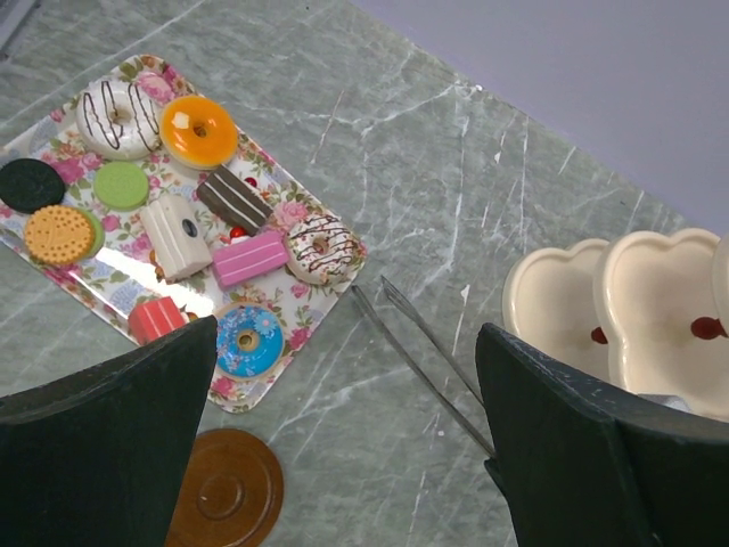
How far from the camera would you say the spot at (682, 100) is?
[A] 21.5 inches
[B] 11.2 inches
[A]
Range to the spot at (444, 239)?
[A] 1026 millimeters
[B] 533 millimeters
[B]
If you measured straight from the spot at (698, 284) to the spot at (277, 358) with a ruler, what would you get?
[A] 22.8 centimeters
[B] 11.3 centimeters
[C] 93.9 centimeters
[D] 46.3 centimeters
[D]
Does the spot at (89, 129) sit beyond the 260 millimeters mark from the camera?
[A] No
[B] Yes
[B]
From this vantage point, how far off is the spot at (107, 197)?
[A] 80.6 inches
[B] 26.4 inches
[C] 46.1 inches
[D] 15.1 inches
[D]
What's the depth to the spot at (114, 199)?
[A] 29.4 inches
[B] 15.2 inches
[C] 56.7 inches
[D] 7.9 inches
[B]
